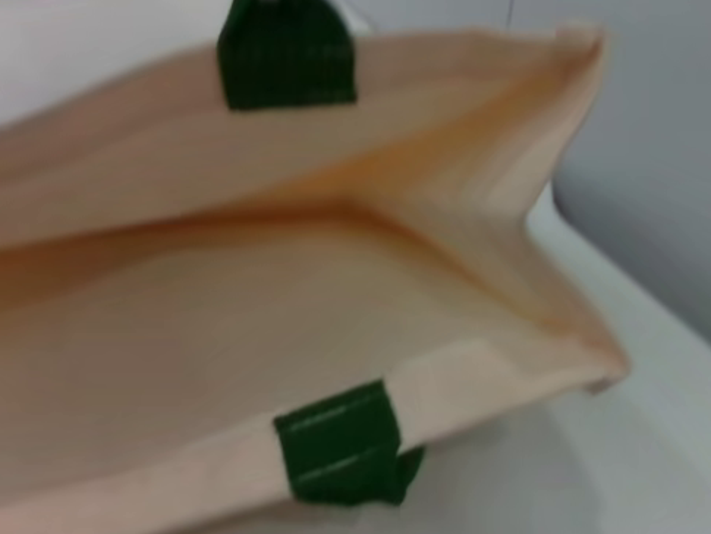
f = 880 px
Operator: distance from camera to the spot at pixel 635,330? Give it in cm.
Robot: 38 centimeters.
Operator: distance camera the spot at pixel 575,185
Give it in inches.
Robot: 18 inches.
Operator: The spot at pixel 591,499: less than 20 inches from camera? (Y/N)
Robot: Y.
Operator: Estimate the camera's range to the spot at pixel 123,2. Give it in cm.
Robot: 65 centimeters.
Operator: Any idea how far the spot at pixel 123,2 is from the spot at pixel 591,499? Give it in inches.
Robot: 20 inches.
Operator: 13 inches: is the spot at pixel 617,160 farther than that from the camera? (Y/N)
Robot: Y.
